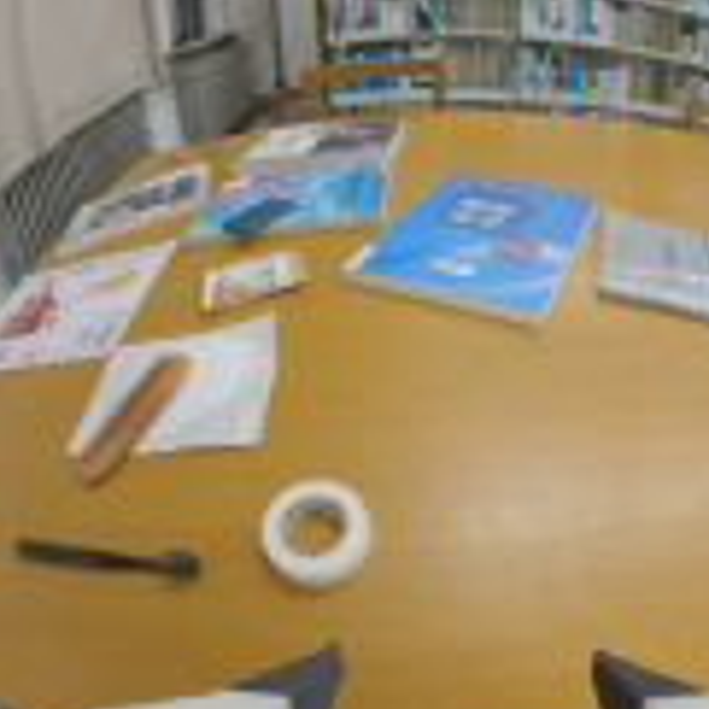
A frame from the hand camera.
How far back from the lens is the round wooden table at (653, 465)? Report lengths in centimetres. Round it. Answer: Roughly 30 centimetres from the viewpoint.
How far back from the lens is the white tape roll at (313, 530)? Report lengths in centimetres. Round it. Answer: Roughly 31 centimetres from the viewpoint.
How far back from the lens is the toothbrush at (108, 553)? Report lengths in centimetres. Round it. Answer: Roughly 30 centimetres from the viewpoint.
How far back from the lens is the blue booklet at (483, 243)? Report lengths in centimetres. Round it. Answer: Roughly 52 centimetres from the viewpoint.
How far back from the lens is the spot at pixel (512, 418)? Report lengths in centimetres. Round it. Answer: Roughly 35 centimetres from the viewpoint.
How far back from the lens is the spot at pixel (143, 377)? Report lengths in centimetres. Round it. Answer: Roughly 44 centimetres from the viewpoint.
